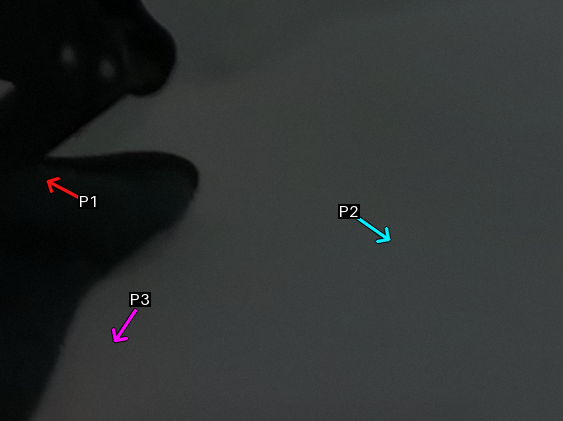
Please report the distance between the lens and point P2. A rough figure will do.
355 millimetres

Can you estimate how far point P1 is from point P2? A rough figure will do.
104 millimetres

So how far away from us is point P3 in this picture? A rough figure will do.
316 millimetres

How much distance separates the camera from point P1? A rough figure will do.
319 millimetres

